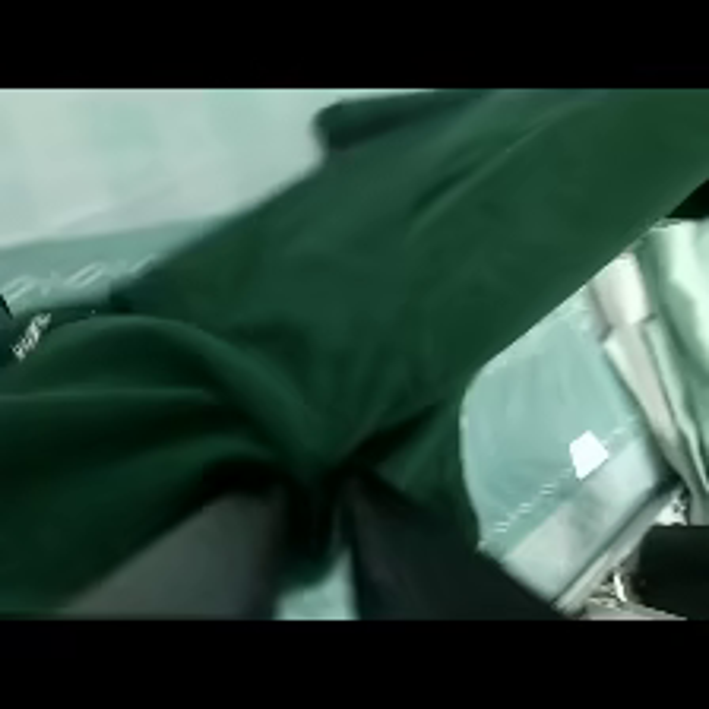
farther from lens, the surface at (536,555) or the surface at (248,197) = the surface at (536,555)
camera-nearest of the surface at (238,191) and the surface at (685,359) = the surface at (238,191)
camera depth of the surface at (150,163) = 381 millimetres
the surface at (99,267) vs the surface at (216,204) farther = the surface at (216,204)
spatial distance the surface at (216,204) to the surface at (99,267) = 82 millimetres
